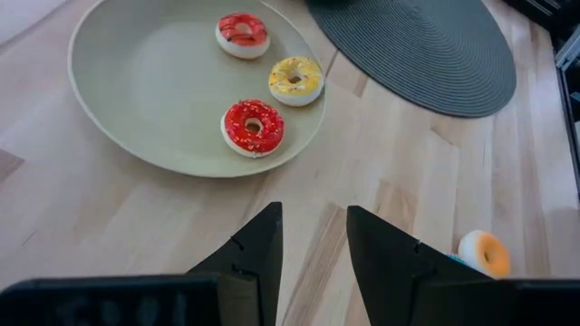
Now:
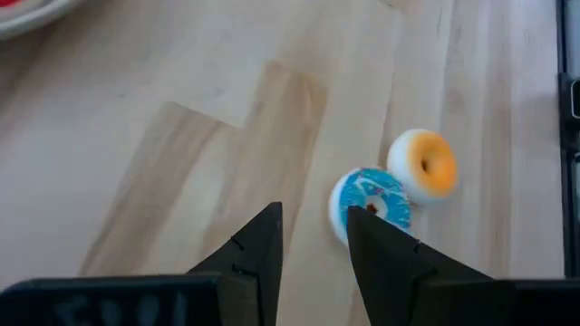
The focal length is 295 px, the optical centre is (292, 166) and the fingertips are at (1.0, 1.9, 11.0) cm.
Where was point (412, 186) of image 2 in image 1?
[480, 270]
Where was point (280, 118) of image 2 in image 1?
[390, 216]
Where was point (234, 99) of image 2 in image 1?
[364, 202]
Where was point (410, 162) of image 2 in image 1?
[477, 253]
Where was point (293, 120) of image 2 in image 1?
[397, 218]
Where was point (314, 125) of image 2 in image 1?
[410, 222]
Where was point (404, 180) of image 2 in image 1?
[473, 264]
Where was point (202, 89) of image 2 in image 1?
[346, 195]
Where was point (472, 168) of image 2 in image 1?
[519, 262]
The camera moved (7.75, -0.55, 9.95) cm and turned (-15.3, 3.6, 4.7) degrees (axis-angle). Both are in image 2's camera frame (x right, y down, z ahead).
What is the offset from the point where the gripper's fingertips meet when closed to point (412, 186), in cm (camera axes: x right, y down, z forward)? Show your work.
Same point in image 1: (480, 270)
Lens distortion: small
Without the rotation = (480, 270) rotated by (15.3, -3.6, -4.7) degrees = (451, 172)
Disparity in x = 451 − 412 = 39 px
Pixels from centre = 451 − 292 = 159 px
Depth = (focal length × move right − pixels from centre × move ahead) / disparity = (295 × 7.75 − 159 × 9.95) / 39 = (2286.25 − 1582.05) / 39 = 704.2 / 39 = 18.1 cm
Right of the camera = (x − centre x) × depth / focal length = (412 − 292) × 18.1 / 295 = 7.4 cm
Down from the camera = (y − centre y) × depth / focal length = (186 − 166) × 18.1 / 295 = 1.2 cm
Offset = (right, down, depth) − fingertips = (7.4, 1.2, 18.1) − (1.0, 1.9, 11.0) = (6.4, -0.7, 7.1) cm
If I closed now, would that point be between the fingertips? no
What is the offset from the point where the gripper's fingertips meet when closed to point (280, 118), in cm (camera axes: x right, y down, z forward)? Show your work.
Same point in image 1: (390, 216)
Lens distortion: small
Without the rotation = (390, 216) rotated by (15.3, -3.6, -4.7) degrees = (370, 129)
Disparity in x = 370 − 280 = 90 px
Pixels from centre = 370 − 292 = 78 px
Depth = (focal length × move right − pixels from centre × move ahead) / disparity = (295 × 7.75 − 78 × 9.95) / 90 = (2286.25 − 776.1) / 90 = 1510.15 / 90 = 16.8 cm
Right of the camera = (x − centre x) × depth / focal length = (280 − 292) × 16.8 / 295 = -0.7 cm
Down from the camera = (y − centre y) × depth / focal length = (118 − 166) × 16.8 / 295 = -2.7 cm
Offset = (right, down, depth) − fingertips = (-0.7, -2.7, 16.8) − (1.0, 1.9, 11.0) = (-1.7, -4.6, 5.8) cm
If I closed now, would that point be between the fingertips? no
